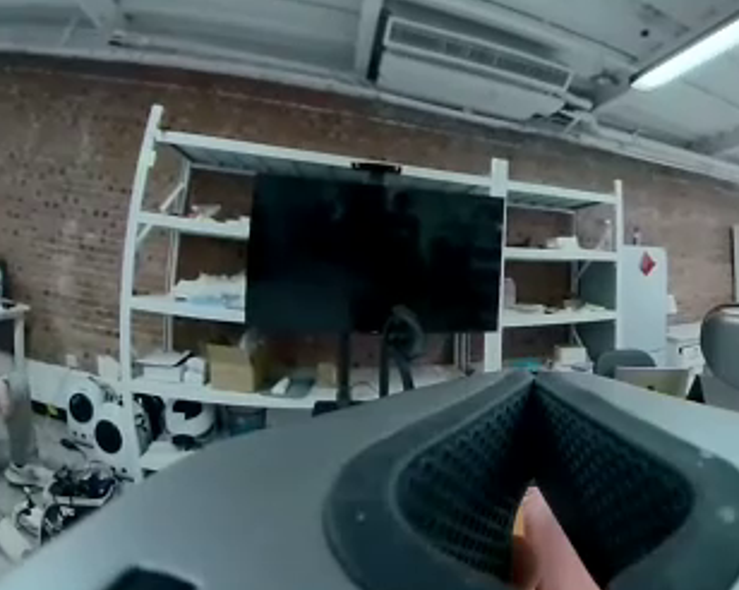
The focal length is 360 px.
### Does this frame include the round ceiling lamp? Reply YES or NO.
NO

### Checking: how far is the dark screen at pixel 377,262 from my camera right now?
about 1.71 m

